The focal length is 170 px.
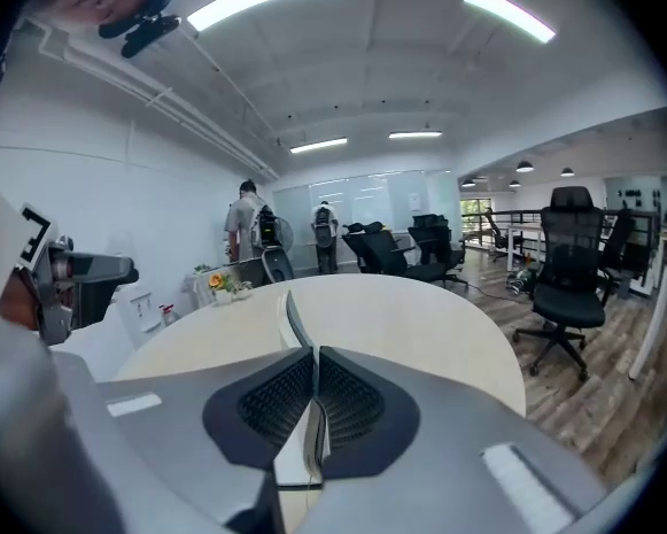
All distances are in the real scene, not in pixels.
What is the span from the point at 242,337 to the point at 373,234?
1.882 metres

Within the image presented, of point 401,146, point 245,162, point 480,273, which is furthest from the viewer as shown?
point 401,146

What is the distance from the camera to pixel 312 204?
4.556 meters

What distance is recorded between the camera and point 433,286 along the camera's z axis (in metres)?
0.586

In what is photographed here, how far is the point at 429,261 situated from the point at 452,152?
4.422 meters

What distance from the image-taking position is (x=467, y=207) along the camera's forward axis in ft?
15.497

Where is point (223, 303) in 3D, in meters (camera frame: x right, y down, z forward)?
(-0.475, 0.162, 0.659)

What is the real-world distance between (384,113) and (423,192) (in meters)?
2.319

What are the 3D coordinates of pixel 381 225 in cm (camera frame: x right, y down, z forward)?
(61.7, -52.3, 214.3)

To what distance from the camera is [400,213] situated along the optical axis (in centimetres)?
450.6

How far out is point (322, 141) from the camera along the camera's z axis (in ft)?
10.123

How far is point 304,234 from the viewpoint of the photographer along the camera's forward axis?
4.749m

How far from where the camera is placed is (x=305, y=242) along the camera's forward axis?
4.797 meters

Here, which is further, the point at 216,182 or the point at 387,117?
the point at 387,117

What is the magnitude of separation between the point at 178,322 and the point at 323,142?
3819 millimetres

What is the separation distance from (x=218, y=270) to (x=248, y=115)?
10.554 feet

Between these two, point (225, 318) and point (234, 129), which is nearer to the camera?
point (225, 318)

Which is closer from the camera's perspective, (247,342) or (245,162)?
(247,342)

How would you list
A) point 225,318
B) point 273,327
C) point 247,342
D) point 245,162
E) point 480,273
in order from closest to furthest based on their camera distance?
point 247,342
point 273,327
point 225,318
point 480,273
point 245,162

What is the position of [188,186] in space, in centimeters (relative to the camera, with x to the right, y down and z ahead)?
(-207.4, -116.8, 188.2)

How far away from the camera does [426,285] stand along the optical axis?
0.605 metres

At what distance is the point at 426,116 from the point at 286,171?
394.7 cm

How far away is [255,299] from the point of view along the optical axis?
2.268ft
